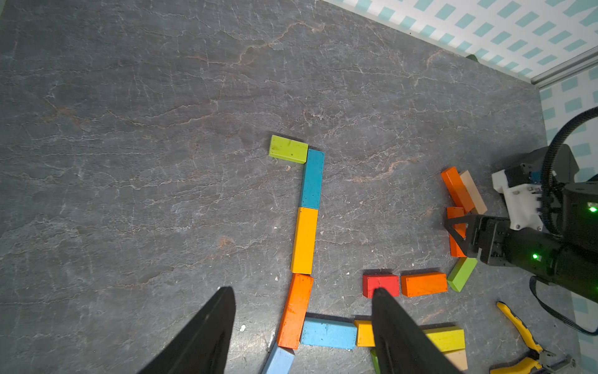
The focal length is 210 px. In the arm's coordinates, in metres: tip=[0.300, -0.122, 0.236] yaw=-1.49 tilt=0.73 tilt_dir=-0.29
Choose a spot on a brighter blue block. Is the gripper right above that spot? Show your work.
Brighter blue block: at (281, 357)
Going straight down, the gripper lands at: (255, 250)
Error right in the image ≈ 0.039 m
Error up in the image ≈ -0.130 m
Image right, in the arm's axes = (cos(yaw), sin(yaw)) = (cos(-1.49), sin(-1.49)) = (0.081, -0.997)
Image up, in the arm's axes = (-sin(yaw), cos(yaw)) = (0.997, 0.081)
Move = error right × image right + error up × image up = 0.039 × (0.081, -0.997) + (-0.130) × (0.997, 0.081) = (-0.126, -0.049) m
Goal = tip + move = (0.300, -0.122) + (-0.126, -0.049) = (0.174, -0.171) m
Distance to move = √((-0.126)² + (-0.049)²) = 0.135 m
Lined up (within 0.02 m)? 0.135 ≥ 0.02, so no
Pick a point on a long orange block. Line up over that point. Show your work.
Long orange block: at (302, 282)
Going straight down, the gripper lands at: (255, 250)
Error right in the image ≈ 0.068 m
Error up in the image ≈ -0.043 m
Image right, in the arm's axes = (cos(yaw), sin(yaw)) = (cos(-1.49), sin(-1.49)) = (0.081, -0.997)
Image up, in the arm's axes = (-sin(yaw), cos(yaw)) = (0.997, 0.081)
Move = error right × image right + error up × image up = 0.068 × (0.081, -0.997) + (-0.043) × (0.997, 0.081) = (-0.037, -0.071) m
Goal = tip + move = (0.300, -0.122) + (-0.037, -0.071) = (0.263, -0.193) m
Distance to move = √((-0.037)² + (-0.071)²) = 0.080 m
Already lined up (within 0.02 m)? 0.080 ≥ 0.02, so no
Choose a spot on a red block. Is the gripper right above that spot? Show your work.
Red block: at (387, 279)
Going straight down, the gripper lands at: (255, 250)
Error right in the image ≈ 0.215 m
Error up in the image ≈ -0.049 m
Image right, in the arm's axes = (cos(yaw), sin(yaw)) = (cos(-1.49), sin(-1.49)) = (0.081, -0.997)
Image up, in the arm's axes = (-sin(yaw), cos(yaw)) = (0.997, 0.081)
Move = error right × image right + error up × image up = 0.215 × (0.081, -0.997) + (-0.049) × (0.997, 0.081) = (-0.031, -0.218) m
Goal = tip + move = (0.300, -0.122) + (-0.031, -0.218) = (0.269, -0.340) m
Distance to move = √((-0.031)² + (-0.218)²) = 0.220 m
Lined up (within 0.02 m)? 0.220 ≥ 0.02, so no
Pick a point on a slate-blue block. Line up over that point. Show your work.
Slate-blue block: at (325, 333)
Going straight down, the gripper lands at: (255, 250)
Error right in the image ≈ 0.102 m
Error up in the image ≈ -0.109 m
Image right, in the arm's axes = (cos(yaw), sin(yaw)) = (cos(-1.49), sin(-1.49)) = (0.081, -0.997)
Image up, in the arm's axes = (-sin(yaw), cos(yaw)) = (0.997, 0.081)
Move = error right × image right + error up × image up = 0.102 × (0.081, -0.997) + (-0.109) × (0.997, 0.081) = (-0.100, -0.111) m
Goal = tip + move = (0.300, -0.122) + (-0.100, -0.111) = (0.200, -0.233) m
Distance to move = √((-0.100)² + (-0.111)²) = 0.149 m
Already lined up (within 0.02 m)? 0.149 ≥ 0.02, so no
